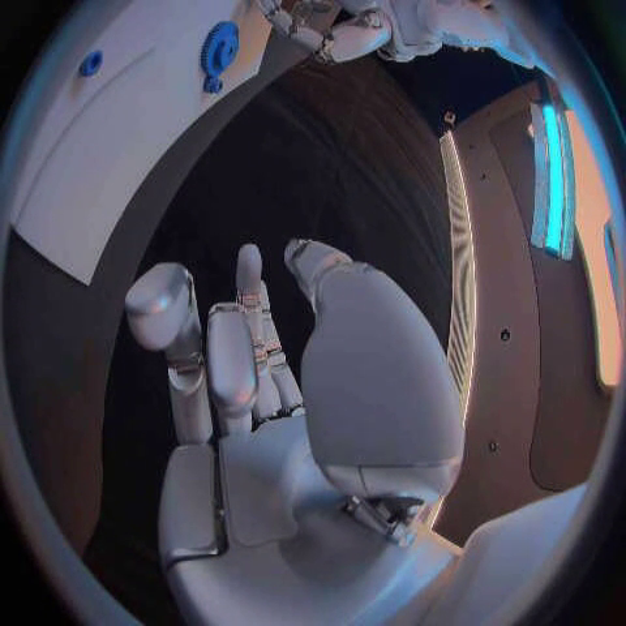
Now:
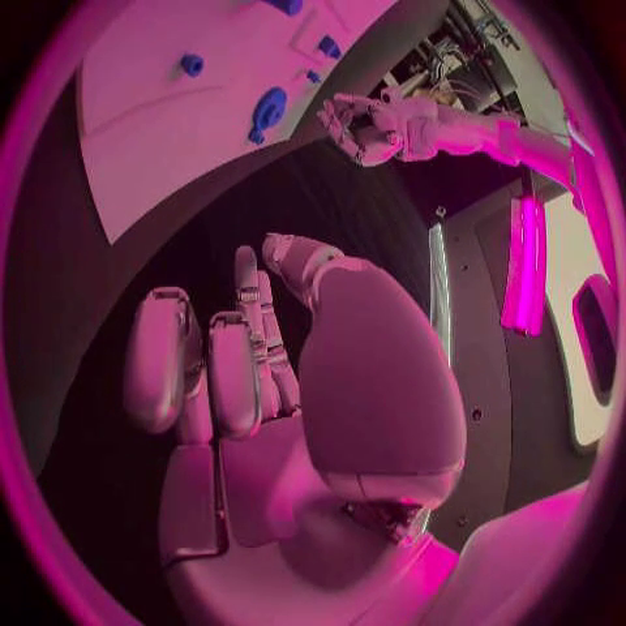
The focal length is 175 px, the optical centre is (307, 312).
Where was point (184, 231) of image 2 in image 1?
[165, 220]
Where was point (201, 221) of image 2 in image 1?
[180, 200]
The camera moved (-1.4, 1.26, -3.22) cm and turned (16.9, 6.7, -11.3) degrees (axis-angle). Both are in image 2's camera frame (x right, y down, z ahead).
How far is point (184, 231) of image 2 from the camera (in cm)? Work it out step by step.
Same point in image 1: (165, 220)
Lens distortion: too large to triangulate
Depth ≈ 23.6 cm
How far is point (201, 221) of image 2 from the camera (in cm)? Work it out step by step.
Same point in image 1: (180, 200)
Lens distortion: too large to triangulate
Depth ≈ 25.4 cm
